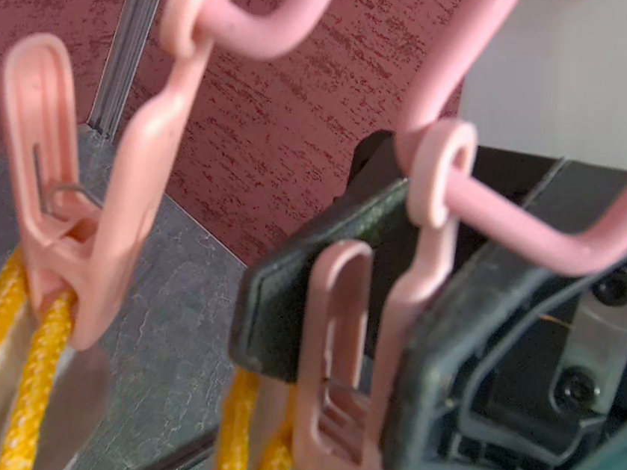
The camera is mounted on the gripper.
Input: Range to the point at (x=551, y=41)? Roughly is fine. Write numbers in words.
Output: Thirteen centimetres
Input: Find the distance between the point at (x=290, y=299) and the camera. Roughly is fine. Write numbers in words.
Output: Eight centimetres
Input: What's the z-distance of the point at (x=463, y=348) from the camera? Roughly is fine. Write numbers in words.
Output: Six centimetres
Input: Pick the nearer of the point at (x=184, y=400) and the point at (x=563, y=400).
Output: The point at (x=563, y=400)
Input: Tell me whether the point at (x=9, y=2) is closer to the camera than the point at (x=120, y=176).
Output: No
